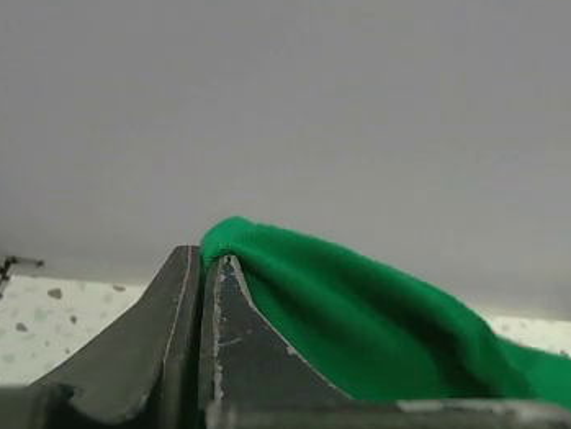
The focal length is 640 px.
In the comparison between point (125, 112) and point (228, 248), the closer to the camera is point (228, 248).
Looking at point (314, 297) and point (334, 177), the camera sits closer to point (314, 297).
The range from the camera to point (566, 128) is 66 centimetres.
